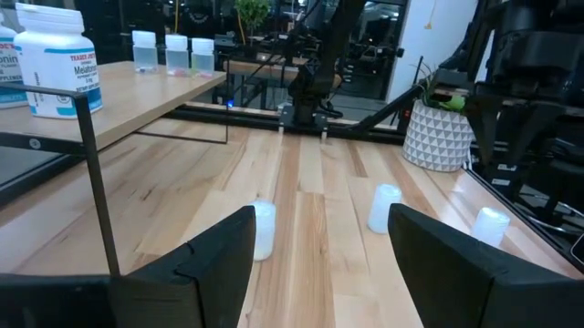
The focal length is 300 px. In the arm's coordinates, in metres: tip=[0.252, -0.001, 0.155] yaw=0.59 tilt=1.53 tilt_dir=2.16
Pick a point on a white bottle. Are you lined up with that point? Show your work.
White bottle: at (56, 51)
Going straight down, the gripper lands: below the picture
Error right in the picture ≈ -0.200 m
Error up in the picture ≈ 0.146 m
Picture right, in the arm's axes = (cos(yaw), sin(yaw)) = (cos(0.59), sin(0.59)) = (0.831, 0.556)
Picture up, in the arm's axes = (-sin(yaw), cos(yaw)) = (-0.556, 0.831)
Move = error right × picture right + error up × picture up = -0.200 × (0.831, 0.556) + 0.146 × (-0.556, 0.831) = (-0.247, 0.010) m
New position = tip + move = (0.252, -0.001) + (-0.247, 0.010) = (0.005, 0.009) m
Distance to move = √((-0.247)² + 0.010²) = 0.247 m
Lined up (within 0.02 m)? 0.247 ≥ 0.02, so no
